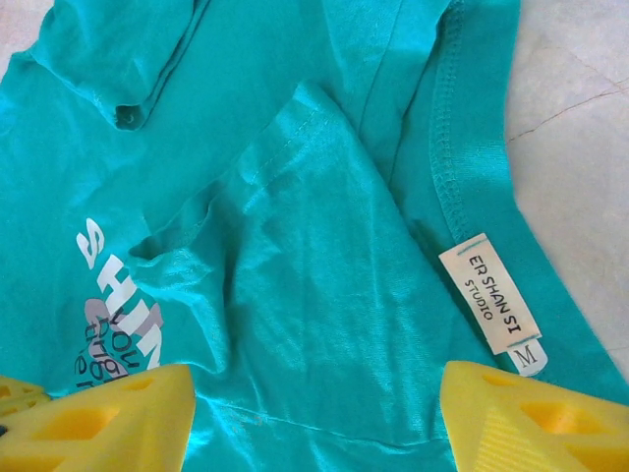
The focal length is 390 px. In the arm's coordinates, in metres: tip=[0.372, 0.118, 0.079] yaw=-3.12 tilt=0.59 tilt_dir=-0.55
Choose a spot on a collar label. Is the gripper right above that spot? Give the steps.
Collar label: at (494, 304)
Spot straight below the gripper: (394, 309)
Offset right in the picture ≈ 0.034 m
Offset up in the picture ≈ 0.007 m
Picture right, in the arm's axes = (cos(yaw), sin(yaw)) = (cos(-3.12), sin(-3.12)) = (-1.000, -0.022)
Picture up, in the arm's axes = (-sin(yaw), cos(yaw)) = (0.022, -1.000)
Move = offset right × picture right + offset up × picture up = 0.034 × (-1.000, -0.022) + 0.007 × (0.022, -1.000) = (-0.034, -0.008) m
Target = tip + move = (0.372, 0.118) + (-0.034, -0.008) = (0.338, 0.110) m
Distance to move = √((-0.034)² + (-0.008)²) = 0.035 m
Lined up (within 0.02 m)? 0.035 ≥ 0.02, so no
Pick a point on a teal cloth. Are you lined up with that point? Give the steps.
Teal cloth: at (295, 247)
Spot straight below the gripper: (394, 309)
Offset right in the picture ≈ -0.045 m
Offset up in the picture ≈ 0.020 m
Picture right, in the arm's axes = (cos(yaw), sin(yaw)) = (cos(-3.12), sin(-3.12)) = (-1.000, -0.022)
Picture up, in the arm's axes = (-sin(yaw), cos(yaw)) = (0.022, -1.000)
Move = offset right × picture right + offset up × picture up = -0.045 × (-1.000, -0.022) + 0.020 × (0.022, -1.000) = (0.045, -0.019) m
Target = tip + move = (0.372, 0.118) + (0.045, -0.019) = (0.417, 0.099) m
Distance to move = √(0.045² + (-0.019)²) = 0.049 m
Lined up (within 0.02 m)? 0.049 ≥ 0.02, so no
